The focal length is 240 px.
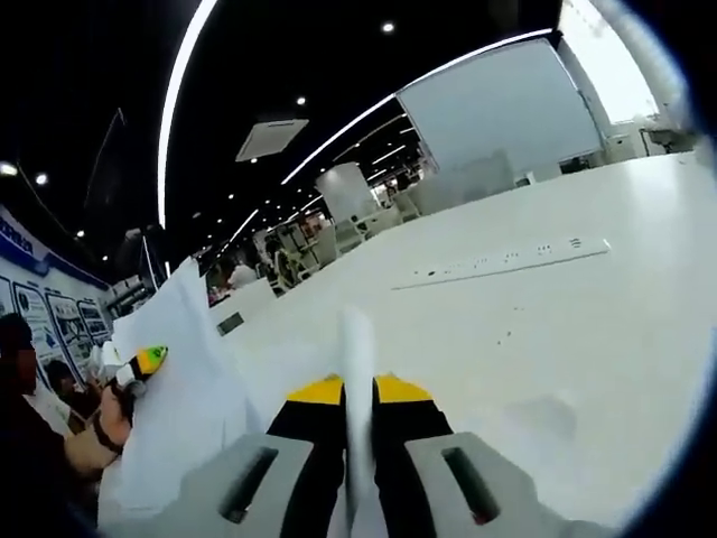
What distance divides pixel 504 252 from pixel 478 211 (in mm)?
370

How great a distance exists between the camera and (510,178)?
0.680m

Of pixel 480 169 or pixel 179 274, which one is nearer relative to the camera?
pixel 179 274

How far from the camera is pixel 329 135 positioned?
405.1cm

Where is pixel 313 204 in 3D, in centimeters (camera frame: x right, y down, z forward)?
(-106.0, -157.0, 523.6)

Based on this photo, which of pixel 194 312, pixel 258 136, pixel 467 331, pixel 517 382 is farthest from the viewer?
pixel 258 136

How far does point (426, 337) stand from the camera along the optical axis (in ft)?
0.636

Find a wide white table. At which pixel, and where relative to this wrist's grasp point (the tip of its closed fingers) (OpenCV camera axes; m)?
[537, 335], offset (0.110, -0.012, -0.005)

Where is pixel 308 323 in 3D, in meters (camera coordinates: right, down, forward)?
(-0.081, 0.082, 0.368)

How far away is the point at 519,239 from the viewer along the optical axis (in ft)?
0.913

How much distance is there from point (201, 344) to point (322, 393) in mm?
182

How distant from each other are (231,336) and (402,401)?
1.872ft

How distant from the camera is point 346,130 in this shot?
416.1cm

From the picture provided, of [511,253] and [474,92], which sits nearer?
[511,253]

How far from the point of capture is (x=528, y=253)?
228mm

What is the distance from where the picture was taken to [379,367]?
7.25 inches

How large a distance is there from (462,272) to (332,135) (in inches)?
183.36

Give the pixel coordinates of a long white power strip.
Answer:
[505, 262]

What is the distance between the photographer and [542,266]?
189mm
